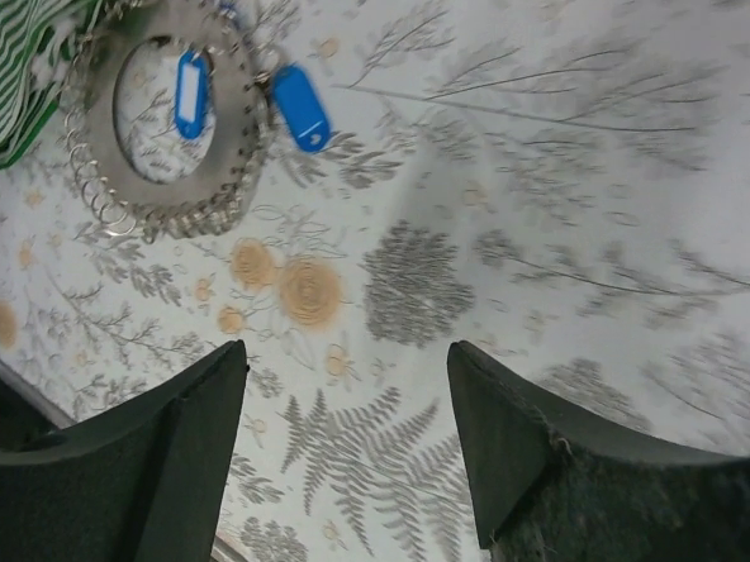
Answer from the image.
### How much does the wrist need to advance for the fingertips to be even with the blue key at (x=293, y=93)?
Approx. 16.4cm.

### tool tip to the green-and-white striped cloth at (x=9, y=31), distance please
The green-and-white striped cloth is 35.5cm away.

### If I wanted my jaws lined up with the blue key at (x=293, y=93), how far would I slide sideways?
It's 3.0cm to the left.

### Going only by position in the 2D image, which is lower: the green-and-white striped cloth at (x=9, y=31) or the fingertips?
In the 2D image, the fingertips appear lower than the green-and-white striped cloth at (x=9, y=31).

